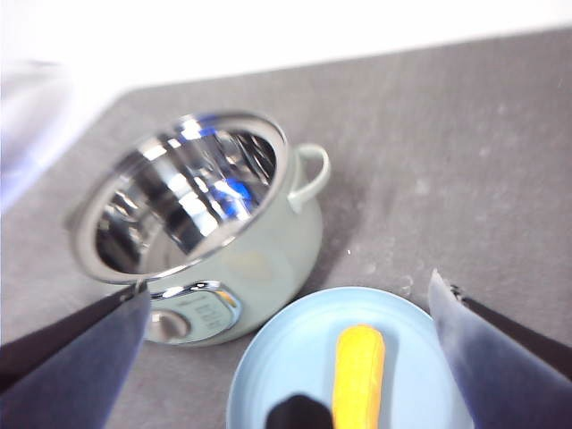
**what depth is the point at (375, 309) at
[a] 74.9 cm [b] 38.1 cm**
b

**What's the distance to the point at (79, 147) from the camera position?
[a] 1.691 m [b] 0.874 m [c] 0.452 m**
b

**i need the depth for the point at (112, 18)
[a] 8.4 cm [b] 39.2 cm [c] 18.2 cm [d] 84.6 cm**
d

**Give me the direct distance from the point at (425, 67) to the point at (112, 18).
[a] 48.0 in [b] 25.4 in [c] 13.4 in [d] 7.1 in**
b

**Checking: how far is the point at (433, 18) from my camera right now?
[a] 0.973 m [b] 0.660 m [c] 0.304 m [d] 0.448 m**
b

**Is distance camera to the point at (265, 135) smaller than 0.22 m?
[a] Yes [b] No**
b

